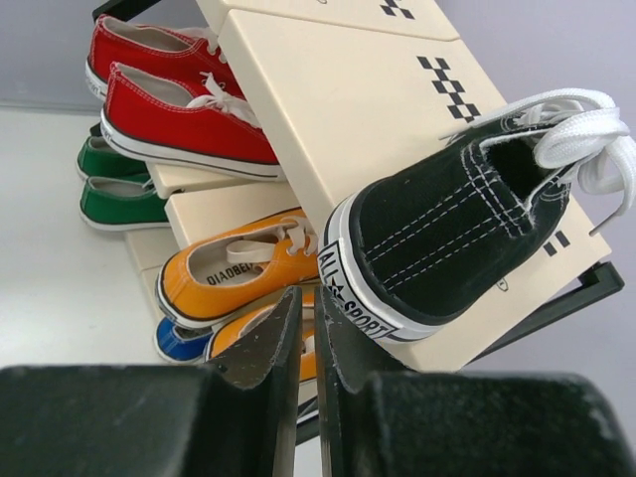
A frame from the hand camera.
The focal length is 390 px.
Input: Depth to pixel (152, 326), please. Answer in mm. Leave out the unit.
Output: 533
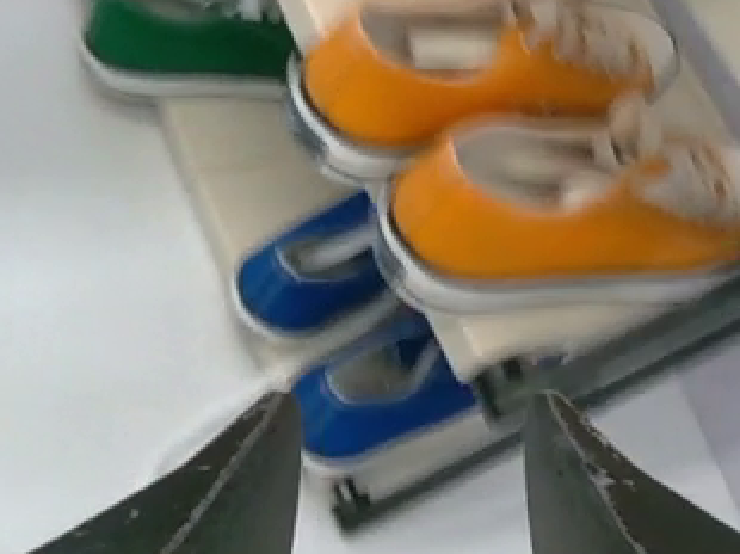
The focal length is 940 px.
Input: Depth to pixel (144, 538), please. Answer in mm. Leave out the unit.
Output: 88
